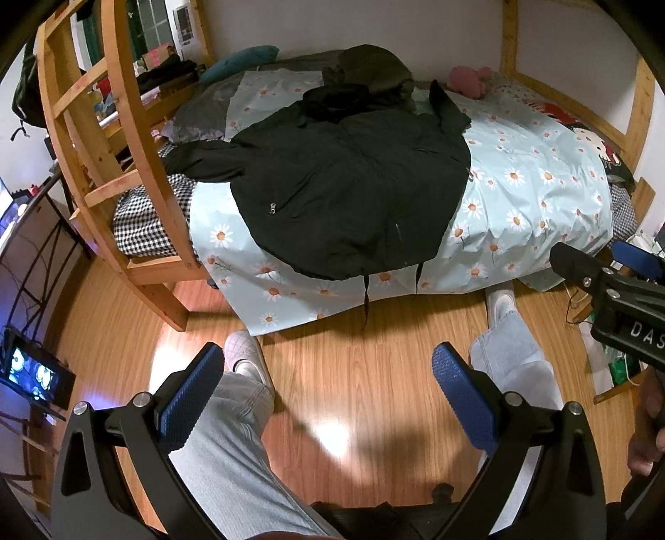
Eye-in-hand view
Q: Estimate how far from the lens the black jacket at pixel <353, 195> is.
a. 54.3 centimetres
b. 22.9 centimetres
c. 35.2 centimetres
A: a
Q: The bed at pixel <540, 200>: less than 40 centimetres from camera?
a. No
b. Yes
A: a
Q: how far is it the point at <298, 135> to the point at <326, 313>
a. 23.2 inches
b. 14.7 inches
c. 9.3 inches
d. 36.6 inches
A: a
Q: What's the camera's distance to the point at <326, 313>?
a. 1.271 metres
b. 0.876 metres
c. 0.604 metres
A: b
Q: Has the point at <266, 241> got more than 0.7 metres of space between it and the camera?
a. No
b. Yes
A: a
